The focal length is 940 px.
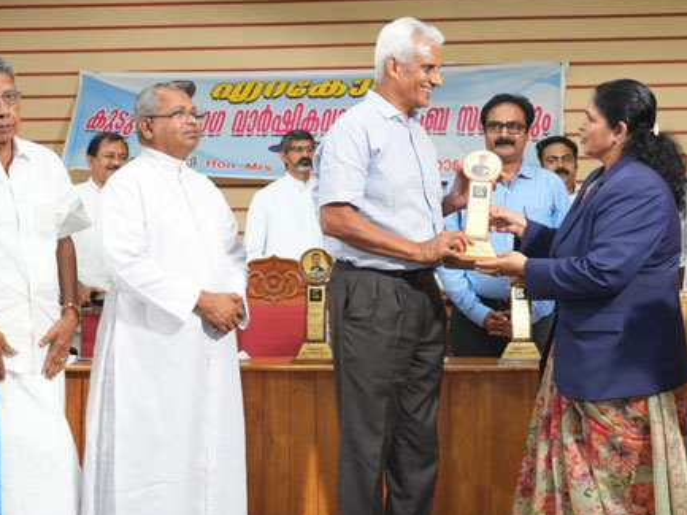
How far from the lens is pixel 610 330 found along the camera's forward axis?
8.85ft

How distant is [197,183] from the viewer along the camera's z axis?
10.6 feet

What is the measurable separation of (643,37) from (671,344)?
5.14 meters

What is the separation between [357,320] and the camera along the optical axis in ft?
9.47

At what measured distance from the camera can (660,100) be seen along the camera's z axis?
23.5 ft

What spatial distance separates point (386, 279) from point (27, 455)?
4.01ft

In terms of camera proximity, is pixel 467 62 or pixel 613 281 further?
pixel 467 62

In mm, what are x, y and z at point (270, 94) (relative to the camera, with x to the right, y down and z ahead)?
(-591, -1326, 7662)

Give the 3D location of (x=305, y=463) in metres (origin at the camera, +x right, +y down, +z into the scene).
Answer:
(-0.13, 0.72, 3.28)

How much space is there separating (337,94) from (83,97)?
6.84 ft

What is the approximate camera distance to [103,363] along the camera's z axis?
3.05 m

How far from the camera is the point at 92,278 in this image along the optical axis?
18.5ft

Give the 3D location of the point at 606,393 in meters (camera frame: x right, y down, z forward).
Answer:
(0.76, 0.39, 2.66)

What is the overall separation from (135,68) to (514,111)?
15.3ft

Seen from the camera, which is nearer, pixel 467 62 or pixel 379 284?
pixel 379 284

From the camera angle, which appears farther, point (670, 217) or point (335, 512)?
point (335, 512)

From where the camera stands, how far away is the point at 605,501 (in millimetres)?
2698

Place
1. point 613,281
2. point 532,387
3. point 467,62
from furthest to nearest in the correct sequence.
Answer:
point 467,62 → point 532,387 → point 613,281

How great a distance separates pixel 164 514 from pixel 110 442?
287 millimetres

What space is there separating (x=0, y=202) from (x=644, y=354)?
1993mm

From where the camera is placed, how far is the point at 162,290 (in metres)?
2.97

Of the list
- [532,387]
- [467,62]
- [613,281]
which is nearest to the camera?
[613,281]

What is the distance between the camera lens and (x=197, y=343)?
3.05m
